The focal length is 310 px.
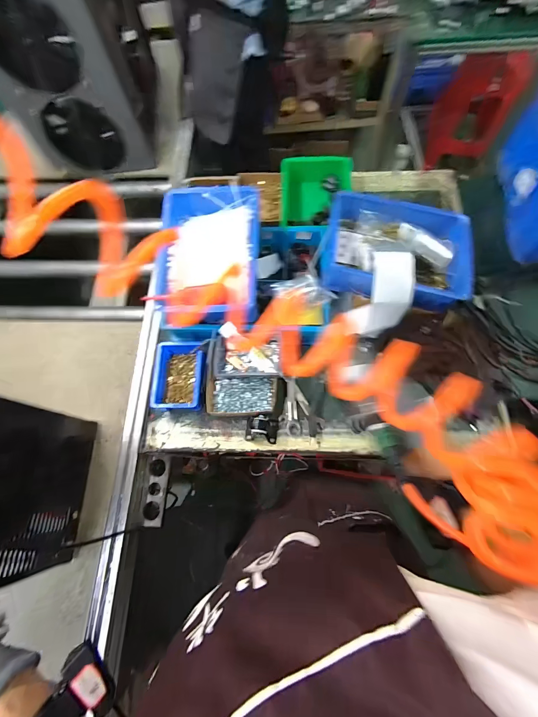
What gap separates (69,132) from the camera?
3.082 ft

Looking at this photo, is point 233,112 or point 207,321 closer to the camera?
point 207,321

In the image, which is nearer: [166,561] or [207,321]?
[207,321]

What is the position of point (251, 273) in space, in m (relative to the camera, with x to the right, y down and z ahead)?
(-0.037, -0.179, 0.649)

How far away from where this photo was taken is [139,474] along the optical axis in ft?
2.33

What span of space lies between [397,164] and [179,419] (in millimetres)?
2044

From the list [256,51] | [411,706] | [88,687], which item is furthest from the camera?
[256,51]

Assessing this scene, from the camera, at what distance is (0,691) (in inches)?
12.41

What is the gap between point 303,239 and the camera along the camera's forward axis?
75.5cm

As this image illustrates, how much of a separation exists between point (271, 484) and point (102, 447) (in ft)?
2.42

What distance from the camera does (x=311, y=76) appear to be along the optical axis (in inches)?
59.07

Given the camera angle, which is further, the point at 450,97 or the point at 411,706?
the point at 450,97

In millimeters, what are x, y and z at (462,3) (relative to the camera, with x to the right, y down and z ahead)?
(805, -1479, 1294)

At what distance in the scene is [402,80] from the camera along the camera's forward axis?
142.0 centimetres

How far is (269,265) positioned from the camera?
2.558ft

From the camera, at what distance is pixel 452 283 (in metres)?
0.67

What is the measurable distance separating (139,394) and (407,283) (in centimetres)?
63.9

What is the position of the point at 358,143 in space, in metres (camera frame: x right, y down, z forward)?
(0.480, -1.156, 1.669)

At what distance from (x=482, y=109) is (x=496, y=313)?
1.77 meters

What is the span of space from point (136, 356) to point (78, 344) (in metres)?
0.17

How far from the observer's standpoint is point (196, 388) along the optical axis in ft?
2.17

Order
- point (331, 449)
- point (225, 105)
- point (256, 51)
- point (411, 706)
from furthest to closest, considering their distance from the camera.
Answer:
1. point (225, 105)
2. point (256, 51)
3. point (331, 449)
4. point (411, 706)

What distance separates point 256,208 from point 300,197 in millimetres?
216
